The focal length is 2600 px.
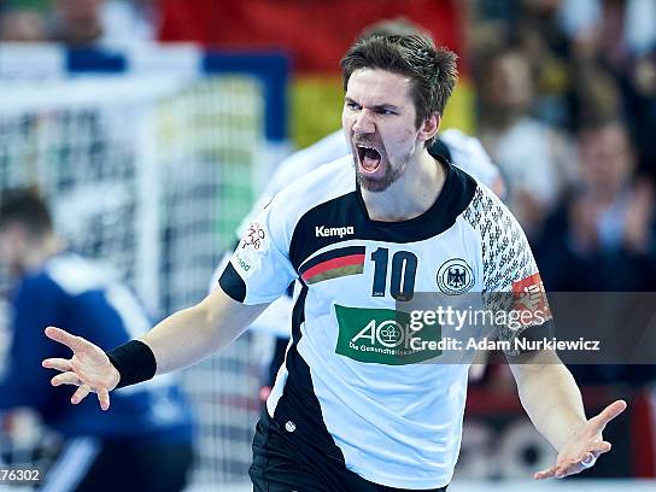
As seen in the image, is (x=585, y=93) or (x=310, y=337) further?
(x=585, y=93)

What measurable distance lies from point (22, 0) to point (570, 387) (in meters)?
12.2

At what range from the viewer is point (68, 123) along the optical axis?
14063 millimetres

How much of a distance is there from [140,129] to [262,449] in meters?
6.20

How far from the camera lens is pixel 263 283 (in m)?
7.85

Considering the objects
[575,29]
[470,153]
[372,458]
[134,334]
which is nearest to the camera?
[372,458]

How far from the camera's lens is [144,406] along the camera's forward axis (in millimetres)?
12321

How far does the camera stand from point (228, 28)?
1558 cm

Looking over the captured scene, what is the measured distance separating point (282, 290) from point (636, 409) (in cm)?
754

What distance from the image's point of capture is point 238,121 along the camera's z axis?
47.8 feet

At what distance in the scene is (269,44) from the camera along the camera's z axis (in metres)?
15.5

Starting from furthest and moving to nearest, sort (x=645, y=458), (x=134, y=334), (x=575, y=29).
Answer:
1. (x=575, y=29)
2. (x=645, y=458)
3. (x=134, y=334)

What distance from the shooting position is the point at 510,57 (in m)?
17.4

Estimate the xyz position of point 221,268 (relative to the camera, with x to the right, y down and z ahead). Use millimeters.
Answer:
(-431, 90, 10492)

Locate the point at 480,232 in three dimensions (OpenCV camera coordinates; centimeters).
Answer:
(45, -4, 759)

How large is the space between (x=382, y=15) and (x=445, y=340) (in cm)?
801

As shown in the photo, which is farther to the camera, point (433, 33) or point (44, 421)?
point (433, 33)

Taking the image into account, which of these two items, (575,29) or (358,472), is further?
(575,29)

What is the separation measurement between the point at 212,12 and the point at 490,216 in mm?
8033

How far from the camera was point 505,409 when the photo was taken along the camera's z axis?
1521cm

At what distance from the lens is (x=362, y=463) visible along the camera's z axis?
7.90 meters

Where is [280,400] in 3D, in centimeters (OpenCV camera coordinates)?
(-15, 49, 827)

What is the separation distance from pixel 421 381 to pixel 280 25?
794cm
